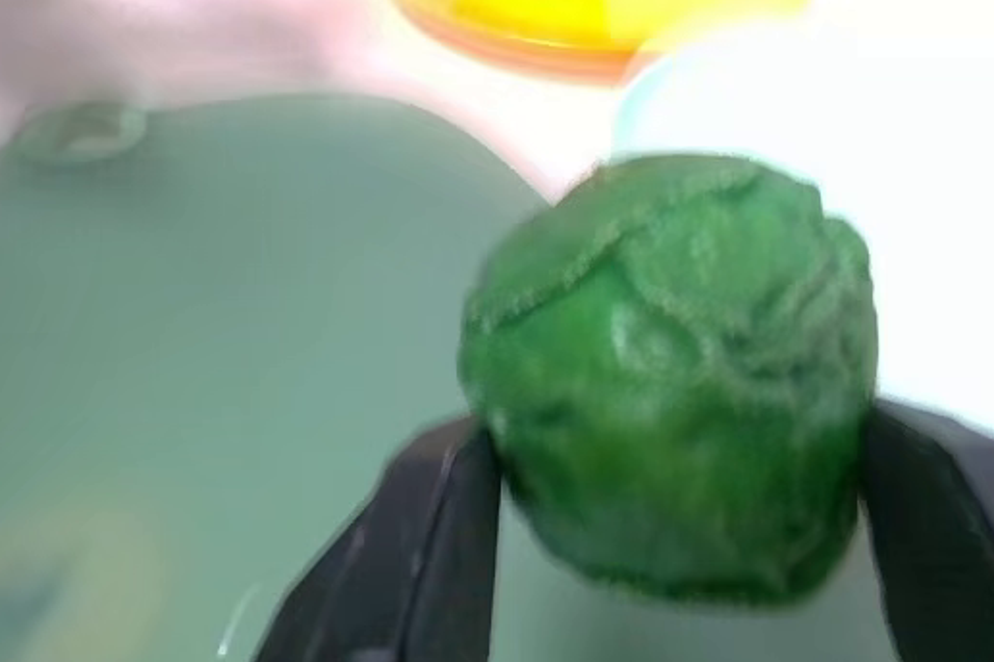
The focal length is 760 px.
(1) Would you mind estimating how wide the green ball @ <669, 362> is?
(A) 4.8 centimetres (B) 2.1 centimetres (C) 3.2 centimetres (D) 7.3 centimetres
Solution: A
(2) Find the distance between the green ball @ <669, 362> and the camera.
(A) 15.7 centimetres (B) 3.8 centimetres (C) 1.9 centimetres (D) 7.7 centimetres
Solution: D
